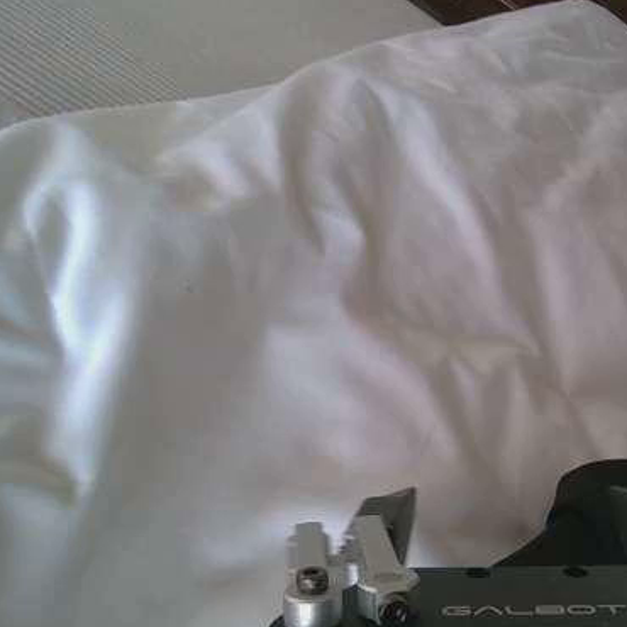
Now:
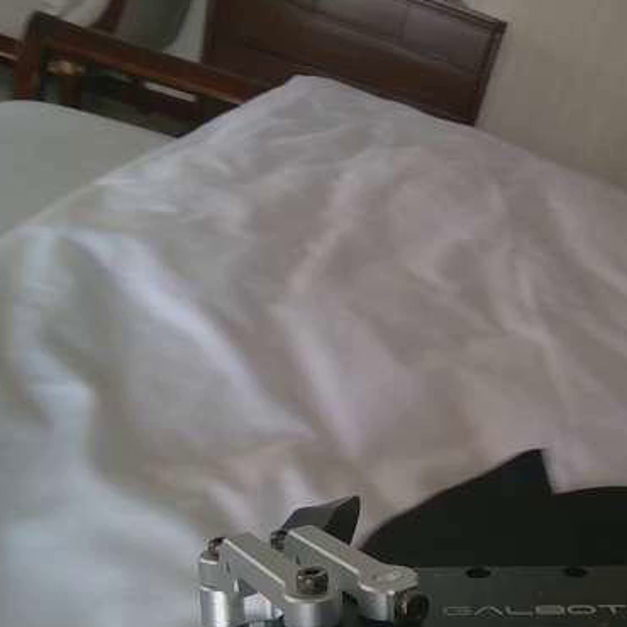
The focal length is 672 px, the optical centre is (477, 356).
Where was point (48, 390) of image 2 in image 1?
[328, 218]
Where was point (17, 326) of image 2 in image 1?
[314, 149]
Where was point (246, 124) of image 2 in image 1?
[522, 29]
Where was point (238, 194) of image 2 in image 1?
[509, 93]
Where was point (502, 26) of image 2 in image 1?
out of view
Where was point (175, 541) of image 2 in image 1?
[408, 400]
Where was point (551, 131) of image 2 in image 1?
out of view
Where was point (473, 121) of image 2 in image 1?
out of view
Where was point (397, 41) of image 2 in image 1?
out of view
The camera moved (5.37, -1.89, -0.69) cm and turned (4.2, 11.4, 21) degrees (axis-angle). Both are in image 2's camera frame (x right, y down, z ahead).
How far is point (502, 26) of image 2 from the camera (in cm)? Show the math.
Match in image 1: out of view, so can't triangulate
Depth by eye ~ 270.4 cm
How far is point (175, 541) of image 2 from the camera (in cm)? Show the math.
Match in image 1: (408, 400)
Lens distortion: small
Without the rotation = (408, 400) rotated by (-4.2, -11.4, -21) degrees = (301, 500)
Parallax in x = 301 - 175 = 126 px
Pixels from centre = 301 - 477 = -176 px
Depth = (focal length * move right - pixels from centre * move ahead) / parallax = (672 * 5.37 - (-176) * (-0.69)) / 126 = (3608.64 - 121.44) / 126 = 3487.2 / 126 = 27.7 cm
